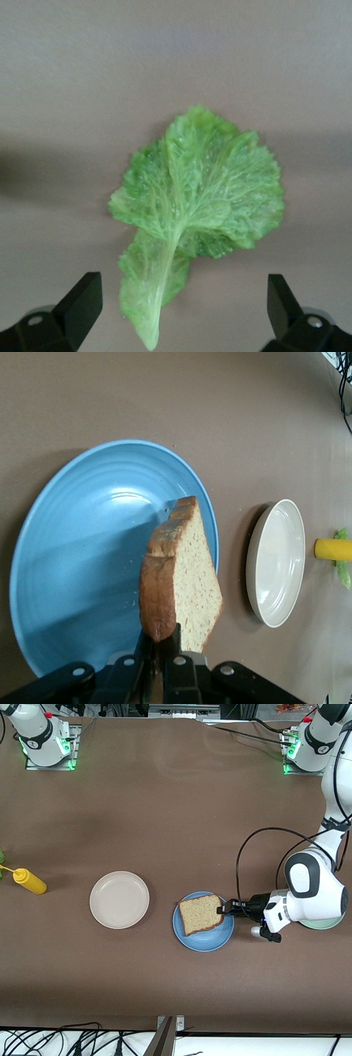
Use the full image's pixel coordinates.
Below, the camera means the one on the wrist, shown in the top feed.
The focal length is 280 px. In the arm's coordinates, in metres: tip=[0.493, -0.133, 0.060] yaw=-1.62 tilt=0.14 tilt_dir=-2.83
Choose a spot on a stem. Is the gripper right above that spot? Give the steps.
Stem: pixel (152, 308)
Going straight down, the gripper lands at: (187, 243)
Offset right in the image ≈ -0.025 m
Offset up in the image ≈ -0.038 m
Image right, in the arm's axes = (cos(yaw), sin(yaw)) = (cos(-1.62), sin(-1.62)) = (-0.049, -0.999)
Image up, in the arm's axes = (-sin(yaw), cos(yaw)) = (0.999, -0.049)
Move = offset right · image right + offset up · image up = -0.025 · (-0.049, -0.999) + (-0.038) · (0.999, -0.049) = (-0.037, 0.027) m
Target = tip + move = (0.493, -0.133) + (-0.037, 0.027) = (0.456, -0.106) m
Distance to move = √((-0.037)² + 0.027²) = 0.046 m
Lined up (within 0.02 m)? 0.046 ≥ 0.02, so no
